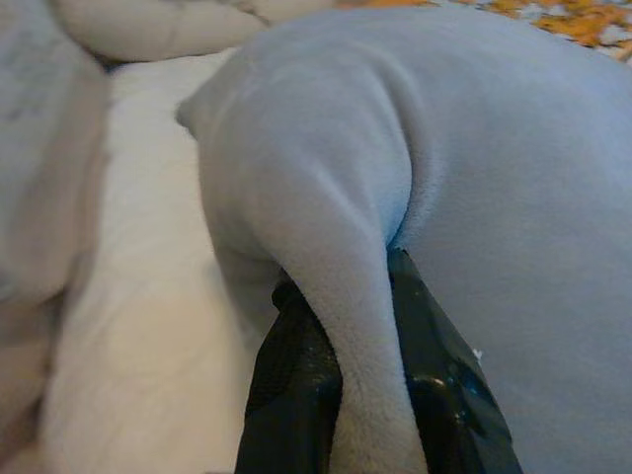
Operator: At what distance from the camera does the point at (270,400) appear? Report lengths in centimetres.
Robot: In this image, the depth of the point at (270,400) is roughly 6.0 centimetres.
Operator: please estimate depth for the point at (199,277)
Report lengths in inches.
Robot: In camera coordinates, the point at (199,277) has a depth of 17.0 inches.
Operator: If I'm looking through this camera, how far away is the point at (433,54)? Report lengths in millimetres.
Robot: The point at (433,54) has a depth from the camera of 120 millimetres.
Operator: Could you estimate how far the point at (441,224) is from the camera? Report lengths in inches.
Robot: The point at (441,224) appears at a camera distance of 4.1 inches.
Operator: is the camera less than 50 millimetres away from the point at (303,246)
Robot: No.
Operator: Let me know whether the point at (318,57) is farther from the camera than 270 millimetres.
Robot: No.
